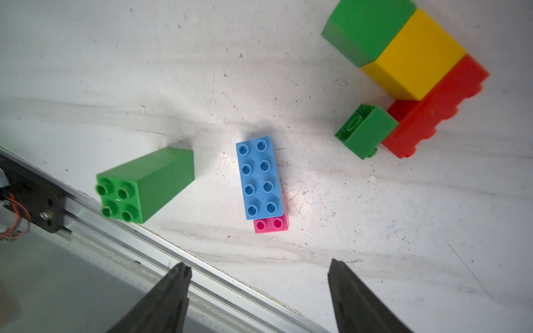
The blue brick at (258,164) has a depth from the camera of 15.8 centimeters.
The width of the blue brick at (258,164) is 3.2 centimeters.
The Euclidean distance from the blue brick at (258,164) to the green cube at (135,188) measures 8.9 centimeters.
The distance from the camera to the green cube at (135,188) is 12.4 centimeters.
